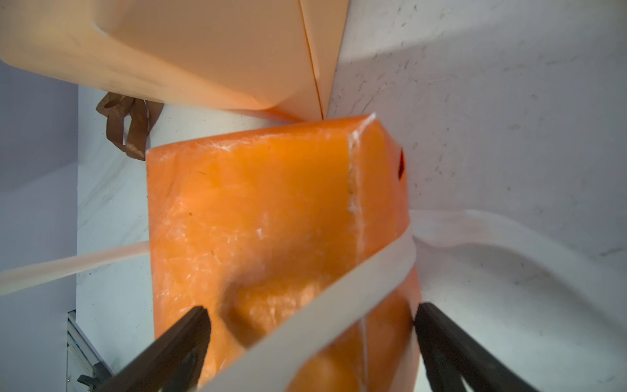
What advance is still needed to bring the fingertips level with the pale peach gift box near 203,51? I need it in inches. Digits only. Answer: 0.9
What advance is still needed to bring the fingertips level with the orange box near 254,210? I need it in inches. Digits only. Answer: 0.7
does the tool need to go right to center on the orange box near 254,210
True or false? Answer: false
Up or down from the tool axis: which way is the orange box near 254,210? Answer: up
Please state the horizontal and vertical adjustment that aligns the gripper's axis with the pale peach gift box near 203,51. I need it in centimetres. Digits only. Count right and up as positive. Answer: (-3.7, 9.4)
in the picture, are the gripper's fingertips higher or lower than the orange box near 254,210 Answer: lower
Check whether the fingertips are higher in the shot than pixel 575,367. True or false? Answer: true
